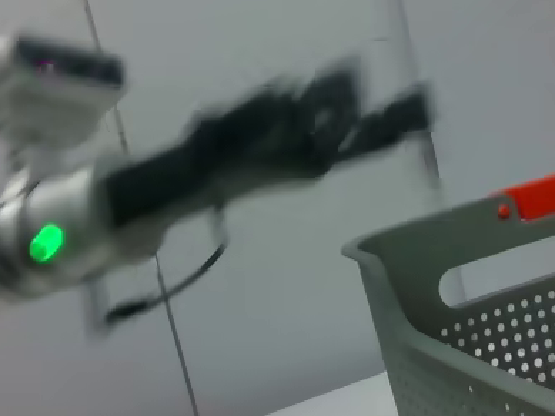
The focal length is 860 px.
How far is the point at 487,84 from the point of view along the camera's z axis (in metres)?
0.77

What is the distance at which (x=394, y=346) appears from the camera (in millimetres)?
470

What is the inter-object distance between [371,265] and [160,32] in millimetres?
451

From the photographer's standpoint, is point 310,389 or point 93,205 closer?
point 93,205

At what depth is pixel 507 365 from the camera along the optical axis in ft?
1.85

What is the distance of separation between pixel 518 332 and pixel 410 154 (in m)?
0.35

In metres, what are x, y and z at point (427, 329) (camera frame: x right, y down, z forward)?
(0.095, 0.078, 0.550)

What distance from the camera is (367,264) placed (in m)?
0.46

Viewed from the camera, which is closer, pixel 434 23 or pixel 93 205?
pixel 93 205

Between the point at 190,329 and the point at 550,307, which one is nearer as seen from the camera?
the point at 550,307

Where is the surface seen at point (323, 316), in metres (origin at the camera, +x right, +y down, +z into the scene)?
(0.047, 0.113, 0.893)

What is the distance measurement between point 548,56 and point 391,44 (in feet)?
0.68

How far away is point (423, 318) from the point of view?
54.8 cm

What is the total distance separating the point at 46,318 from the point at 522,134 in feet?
1.57

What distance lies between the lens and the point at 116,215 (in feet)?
1.69

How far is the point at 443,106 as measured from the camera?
33.18 inches

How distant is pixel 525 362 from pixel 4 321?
49.9 cm

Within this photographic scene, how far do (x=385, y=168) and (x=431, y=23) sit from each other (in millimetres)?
153

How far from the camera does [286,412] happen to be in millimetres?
815

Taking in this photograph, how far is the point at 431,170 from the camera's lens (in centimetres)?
88.5

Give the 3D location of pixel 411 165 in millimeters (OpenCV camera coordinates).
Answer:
(138, -43, 887)
